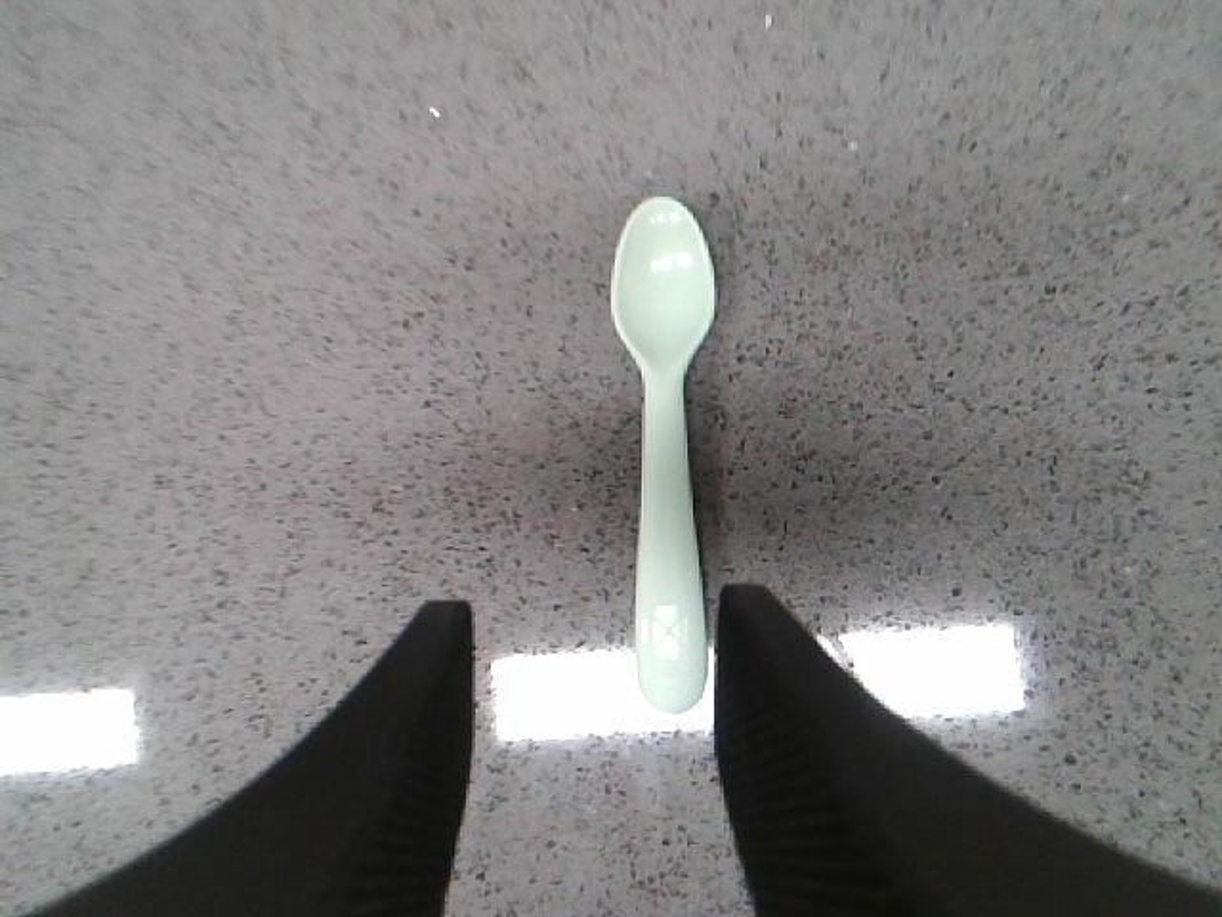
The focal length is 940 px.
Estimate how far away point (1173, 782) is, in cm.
26.2
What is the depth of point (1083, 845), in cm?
6.8
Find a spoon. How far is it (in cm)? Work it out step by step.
Pixel: (663, 266)
Opposite edges: (662, 197), (662, 707)
Size in the image = 707 - 197 = 510 px
Physical size: about 15.4 cm
Depth = focal length * physical size / size in the image = 940 * 15.4 / 510 = 28.4 cm
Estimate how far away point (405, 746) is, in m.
0.082
